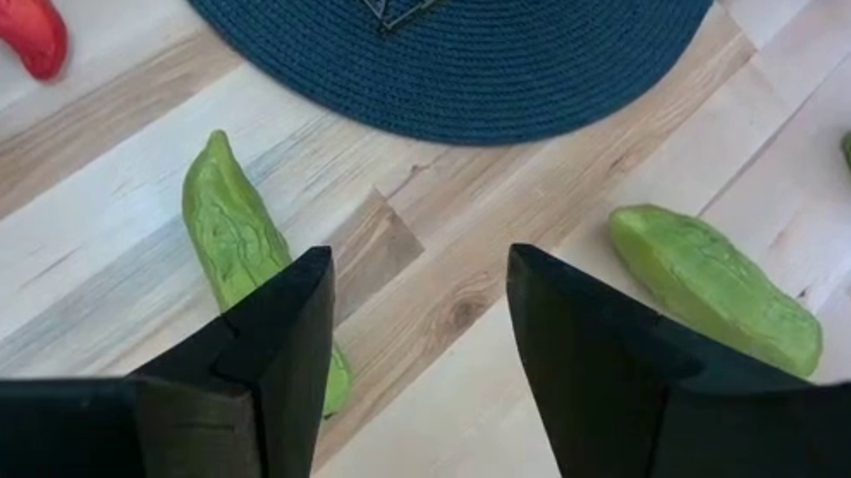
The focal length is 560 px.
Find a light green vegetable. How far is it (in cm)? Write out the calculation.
Pixel: (710, 286)
Opposite edges: (624, 209), (808, 374)
Size in pixels = sqrt((808 - 624)**2 + (374 - 209)**2) = 247 px
True size ~ 12.0 cm
Distance = focal length * true size / size in pixels = 560 * 12.0 / 247 = 27.2 cm
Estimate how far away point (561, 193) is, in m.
0.307
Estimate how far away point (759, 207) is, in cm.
33.3
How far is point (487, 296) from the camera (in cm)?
28.5
